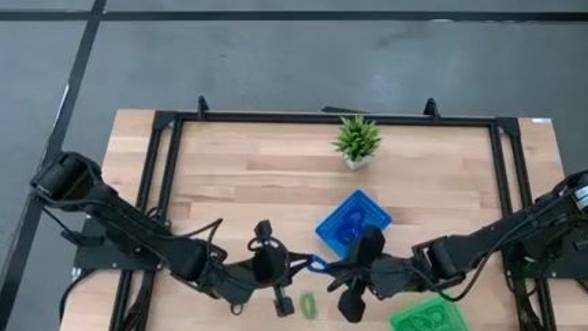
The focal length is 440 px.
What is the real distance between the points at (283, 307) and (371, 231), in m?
0.22
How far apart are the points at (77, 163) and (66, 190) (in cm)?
4.7
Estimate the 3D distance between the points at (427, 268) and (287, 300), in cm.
25.8
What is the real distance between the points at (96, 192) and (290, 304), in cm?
37.5
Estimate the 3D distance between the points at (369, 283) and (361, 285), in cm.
1.7
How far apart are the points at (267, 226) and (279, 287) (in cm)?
11.8
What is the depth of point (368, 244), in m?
0.78
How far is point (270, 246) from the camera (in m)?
0.77
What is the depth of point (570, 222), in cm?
67.0
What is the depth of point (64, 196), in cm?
69.8
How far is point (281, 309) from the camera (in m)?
0.79
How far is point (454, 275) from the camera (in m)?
0.72
